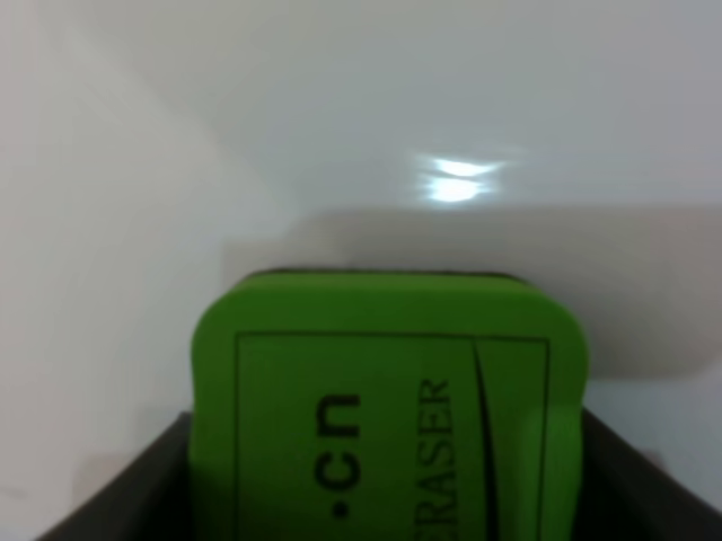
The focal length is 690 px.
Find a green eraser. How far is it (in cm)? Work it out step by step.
Position in the image: (379, 406)
Endpoints: (195, 406), (580, 406)
Apparent span = 580 − 195 = 385 px
Real span ≈ 5.3 cm
Distance from the camera = focal length × real span / apparent span = 690 × 5.3 / 385 = 9.5 cm
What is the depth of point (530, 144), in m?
0.112
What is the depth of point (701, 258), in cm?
11.3
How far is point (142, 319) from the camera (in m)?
0.122
